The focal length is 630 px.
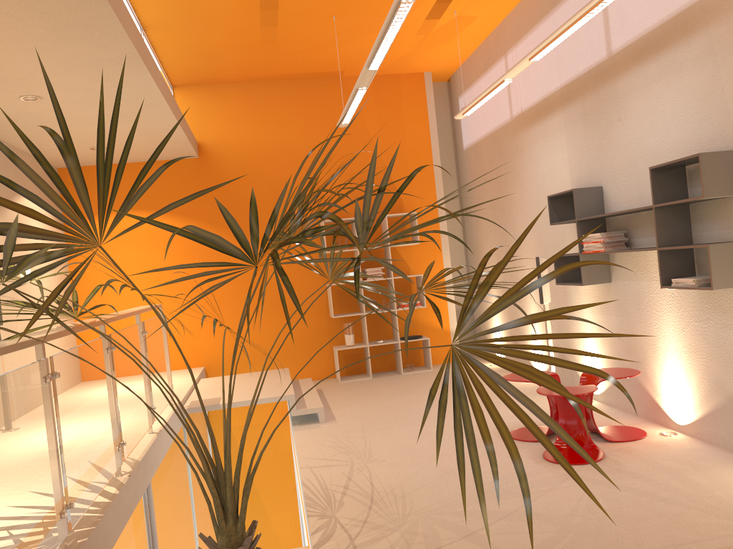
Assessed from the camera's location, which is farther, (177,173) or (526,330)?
(177,173)

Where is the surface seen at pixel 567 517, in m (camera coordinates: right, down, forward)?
(1.03, 1.26, 3.27)

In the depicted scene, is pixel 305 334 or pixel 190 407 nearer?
pixel 190 407

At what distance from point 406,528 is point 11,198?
198 inches

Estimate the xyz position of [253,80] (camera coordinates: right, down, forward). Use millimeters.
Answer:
(-1419, -2430, 7938)

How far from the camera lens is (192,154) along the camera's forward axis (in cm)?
768

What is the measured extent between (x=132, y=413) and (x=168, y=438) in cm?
105

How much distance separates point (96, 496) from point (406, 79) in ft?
21.8

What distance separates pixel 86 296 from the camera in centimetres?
769

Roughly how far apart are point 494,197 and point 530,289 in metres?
5.64

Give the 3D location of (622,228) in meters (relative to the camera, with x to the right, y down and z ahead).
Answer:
(1.99, -0.36, 4.93)

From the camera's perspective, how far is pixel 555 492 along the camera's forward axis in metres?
3.62

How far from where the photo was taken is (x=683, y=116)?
13.4 ft

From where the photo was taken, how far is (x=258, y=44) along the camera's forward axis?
22.1ft

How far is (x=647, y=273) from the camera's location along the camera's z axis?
467cm

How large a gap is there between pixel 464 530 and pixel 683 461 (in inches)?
62.9

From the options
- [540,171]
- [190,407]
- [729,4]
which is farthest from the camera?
[540,171]

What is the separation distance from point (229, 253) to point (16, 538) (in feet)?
3.97

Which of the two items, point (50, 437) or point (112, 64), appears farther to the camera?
point (112, 64)

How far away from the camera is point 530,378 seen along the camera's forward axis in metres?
1.91

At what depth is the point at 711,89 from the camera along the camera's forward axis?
3.83 metres

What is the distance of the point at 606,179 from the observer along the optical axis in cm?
508

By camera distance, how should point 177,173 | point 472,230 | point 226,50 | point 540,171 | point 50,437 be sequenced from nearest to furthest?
point 50,437
point 540,171
point 226,50
point 177,173
point 472,230
